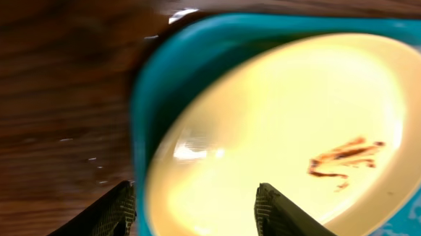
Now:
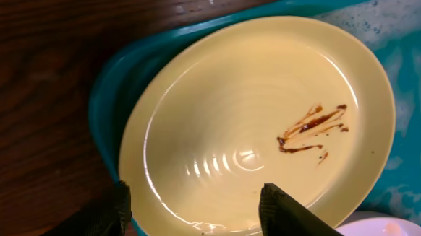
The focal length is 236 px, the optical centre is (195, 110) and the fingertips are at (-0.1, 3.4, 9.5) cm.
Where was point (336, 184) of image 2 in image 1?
[343, 214]
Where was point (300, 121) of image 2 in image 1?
[338, 148]
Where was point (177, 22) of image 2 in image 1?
[263, 6]
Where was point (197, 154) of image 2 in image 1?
[226, 157]
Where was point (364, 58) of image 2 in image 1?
out of view
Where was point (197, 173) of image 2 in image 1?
[219, 176]
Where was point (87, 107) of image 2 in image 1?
[136, 75]
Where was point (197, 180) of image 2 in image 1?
[217, 182]
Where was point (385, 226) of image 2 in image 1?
out of view
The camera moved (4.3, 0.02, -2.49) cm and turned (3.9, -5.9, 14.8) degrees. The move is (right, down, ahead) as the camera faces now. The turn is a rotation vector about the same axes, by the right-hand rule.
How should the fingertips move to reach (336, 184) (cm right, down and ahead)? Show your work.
Same point in image 1: (343, 214)
Lens distortion: small
With the camera's turn undone = (343, 214) rotated by (-3.9, 5.9, -14.8) degrees = (411, 193)
Parallax in x = 411 − 336 = 75 px
Pixels from centre = 411 − 195 = 216 px
Depth = (focal length × move right − pixels from centre × move ahead) / parallax = (236 × 4.3 − 216 × (-2.49)) / 75 = (1014.8 − (-537.84)) / 75 = 1552.64 / 75 = 20.7 cm
Right of the camera ≈ 12.5 cm
Down from the camera ≈ 6.6 cm
From the fingertips = (right, down, depth) − fingertips = (12.5, 6.6, 20.7) − (-0.1, 3.4, 9.5) = (12.6, 3.2, 11.2) cm
Would the fingertips close on that exact spot? no
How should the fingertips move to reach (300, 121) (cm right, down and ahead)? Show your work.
Same point in image 1: (338, 148)
Lens distortion: small
With the camera's turn undone = (338, 148) rotated by (-3.9, 5.9, -14.8) degrees = (382, 123)
Parallax in x = 382 − 300 = 82 px
Pixels from centre = 382 − 195 = 187 px
Depth = (focal length × move right − pixels from centre × move ahead) / parallax = (236 × 4.3 − 187 × (-2.49)) / 82 = (1014.8 − (-465.63)) / 82 = 1480.43 / 82 = 18.1 cm
Right of the camera = (x − centre x) × depth / focal length = (300 − 195) × 18.1 / 236 = 8.1 cm
Down from the camera = (y − centre y) × depth / focal length = (121 − 110) × 18.1 / 236 = 0.8 cm
From the fingertips = (right, down, depth) − fingertips = (8.1, 0.8, 18.1) − (-0.1, 3.4, 9.5) = (8.2, -2.6, 8.6) cm
Would the fingertips close on that exact spot? no
